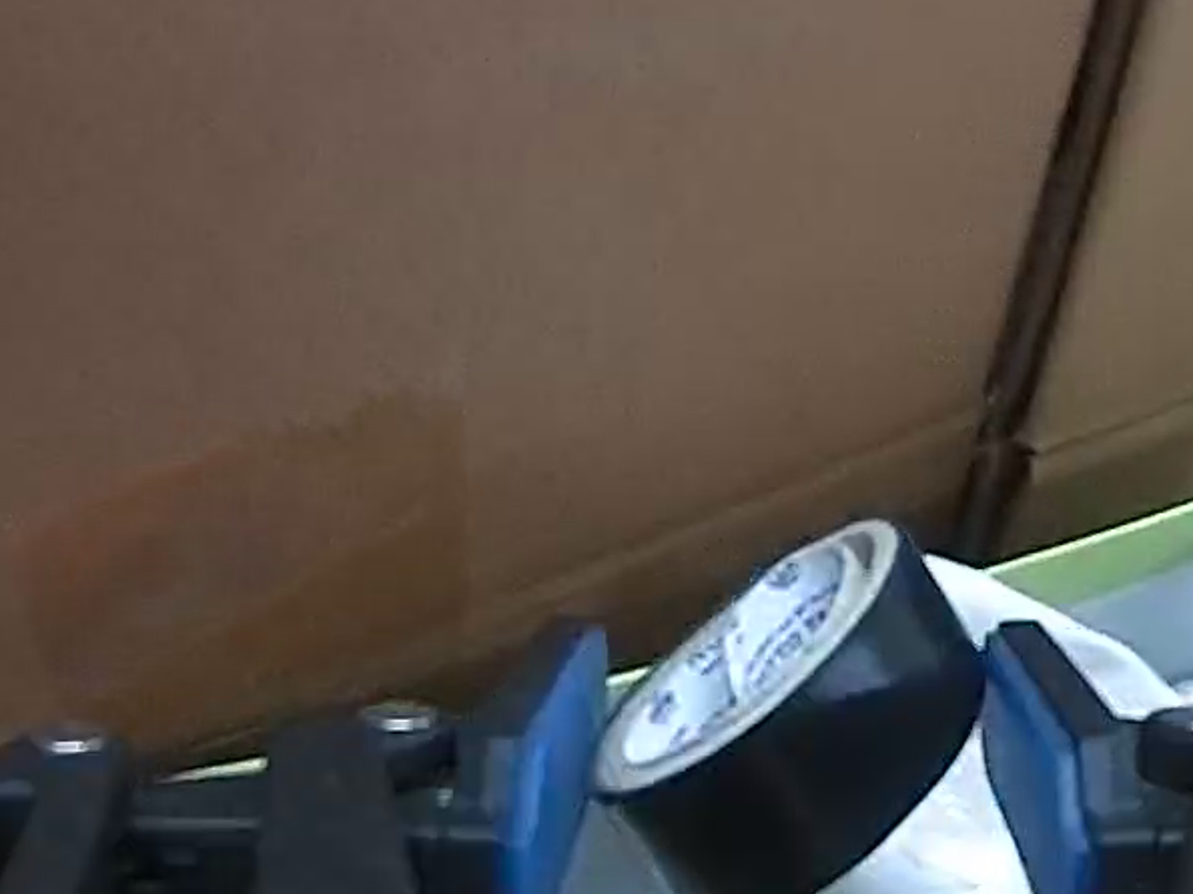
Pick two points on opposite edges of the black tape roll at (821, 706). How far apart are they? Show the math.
Actual size ≈ 3.6 cm
Edges: (654, 855), (945, 599)
Apparent size = sqrt((945 - 654)^2 + (855 - 599)^2) = 388 px
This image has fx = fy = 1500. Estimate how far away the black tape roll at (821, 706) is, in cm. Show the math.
Depth = focal length * actual size / apparent size = 1500 * 3.6 / 388 = 13.9 cm
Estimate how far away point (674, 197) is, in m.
0.229
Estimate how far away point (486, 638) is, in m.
0.255
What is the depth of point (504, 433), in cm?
23.3
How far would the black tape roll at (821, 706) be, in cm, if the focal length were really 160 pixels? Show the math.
Depth = focal length * actual size / apparent size = 160 * 3.6 / 388 = 1.5 cm
